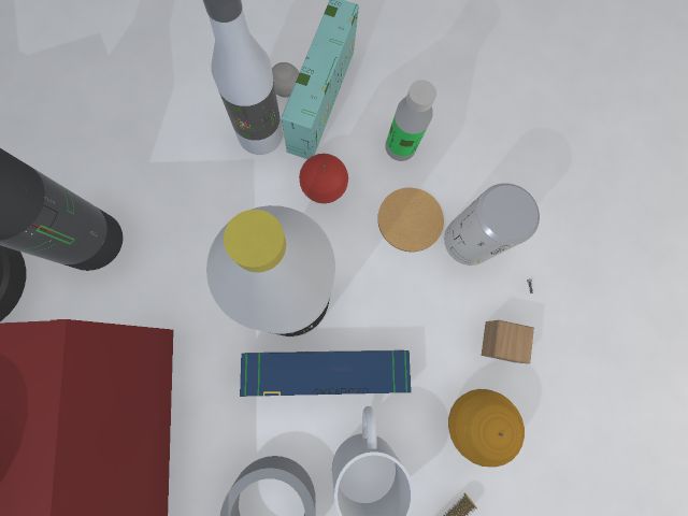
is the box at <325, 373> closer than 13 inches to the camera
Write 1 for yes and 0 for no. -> 0
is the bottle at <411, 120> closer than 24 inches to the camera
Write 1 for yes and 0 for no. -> 1
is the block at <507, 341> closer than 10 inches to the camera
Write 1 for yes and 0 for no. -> 0
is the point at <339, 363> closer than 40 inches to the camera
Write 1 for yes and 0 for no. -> 1
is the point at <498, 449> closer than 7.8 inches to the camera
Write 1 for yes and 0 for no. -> 0
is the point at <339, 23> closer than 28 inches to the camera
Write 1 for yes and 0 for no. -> 1
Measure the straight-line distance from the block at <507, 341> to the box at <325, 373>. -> Around 8.3 inches.
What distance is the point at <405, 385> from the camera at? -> Around 18.1 inches.
